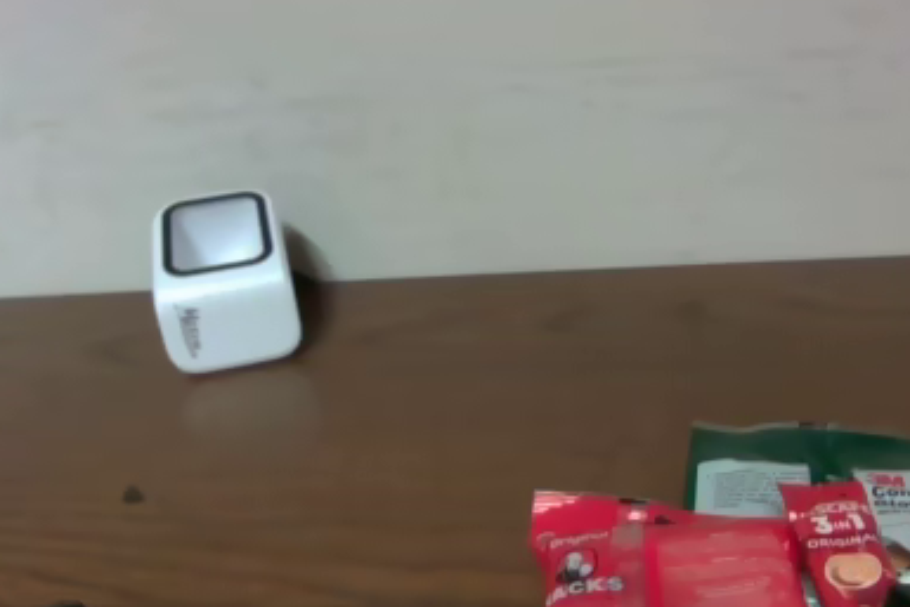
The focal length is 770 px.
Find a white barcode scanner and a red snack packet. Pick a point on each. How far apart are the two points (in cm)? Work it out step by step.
White barcode scanner: pixel (225, 291), depth ~ 47.9 cm
Red snack packet: pixel (835, 525), depth ~ 27.9 cm
Offset in the image plane ~ 30.7 cm
Depth offset = 47.9 - 27.9 = 20.0 cm
Distance = sqrt(offset in the image plane**2 + depth offset**2) = sqrt(30.7**2 + 20.0**2) = 36.6 cm
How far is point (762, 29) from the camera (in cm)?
50.2
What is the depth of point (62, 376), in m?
0.53
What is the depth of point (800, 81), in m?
0.52
